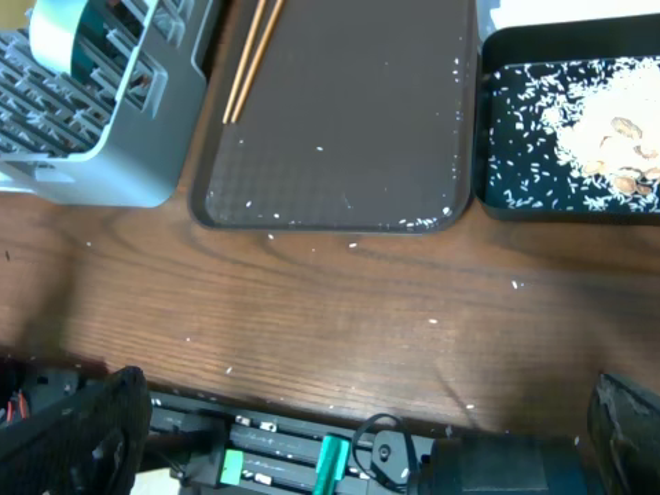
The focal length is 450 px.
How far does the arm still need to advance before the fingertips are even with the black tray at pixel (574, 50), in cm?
The black tray at pixel (574, 50) is 38.0 centimeters ahead.

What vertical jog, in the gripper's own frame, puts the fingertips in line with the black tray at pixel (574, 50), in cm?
For the arm to point straight at the black tray at pixel (574, 50), its up/down shift in the gripper frame is 6.6 centimeters up.

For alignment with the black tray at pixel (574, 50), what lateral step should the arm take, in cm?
19.4 centimeters to the right or so.

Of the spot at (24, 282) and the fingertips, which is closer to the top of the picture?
The spot at (24, 282) is closer to the top edge than the fingertips.

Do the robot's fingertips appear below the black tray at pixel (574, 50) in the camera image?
Yes.

